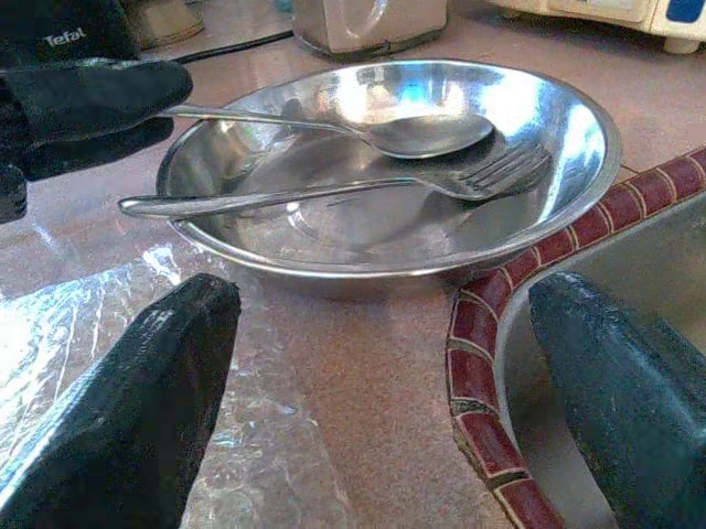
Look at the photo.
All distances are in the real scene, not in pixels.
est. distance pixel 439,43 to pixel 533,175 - 8.6 inches
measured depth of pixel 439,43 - 14.2 inches
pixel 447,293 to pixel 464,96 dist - 4.9 inches
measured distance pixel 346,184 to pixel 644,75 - 8.3 inches
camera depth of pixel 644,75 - 10.7 inches
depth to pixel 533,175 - 7.6 inches
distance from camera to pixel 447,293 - 6.1 inches
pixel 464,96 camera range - 9.0 inches
